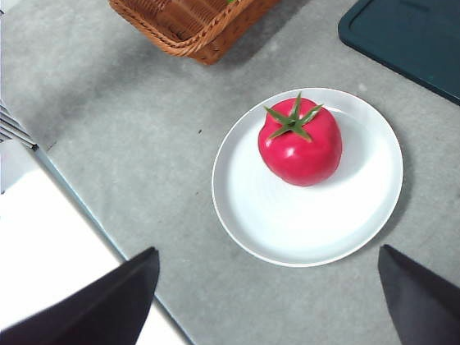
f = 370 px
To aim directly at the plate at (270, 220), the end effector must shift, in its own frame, down.
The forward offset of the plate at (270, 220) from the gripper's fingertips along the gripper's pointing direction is 8.4 in.
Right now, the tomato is 7.9 in from the gripper tips.
